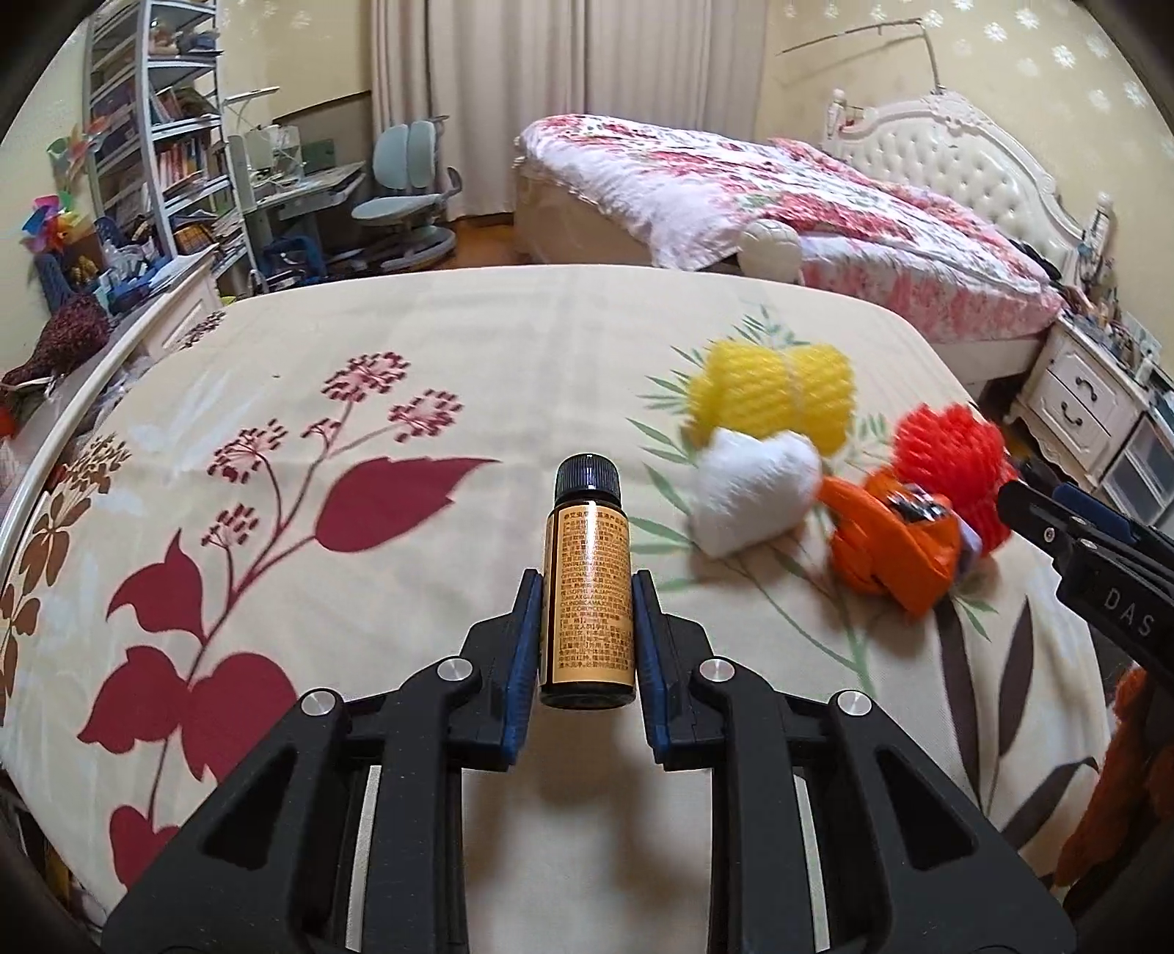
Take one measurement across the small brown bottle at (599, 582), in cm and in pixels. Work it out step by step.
Actual size ~ 2.2 cm
Edges: (542, 582), (631, 582)
Size in the image = 631 - 542 = 89 px
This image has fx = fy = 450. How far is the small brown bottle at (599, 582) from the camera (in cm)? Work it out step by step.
Distance = focal length * actual size / size in the image = 450 * 2.2 / 89 = 11.1 cm
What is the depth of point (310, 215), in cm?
185.8
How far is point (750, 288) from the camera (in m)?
0.35
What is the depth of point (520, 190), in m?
1.81
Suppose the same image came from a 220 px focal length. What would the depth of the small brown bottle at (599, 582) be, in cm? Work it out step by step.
Distance = focal length * actual size / size in the image = 220 * 2.2 / 89 = 5.4 cm
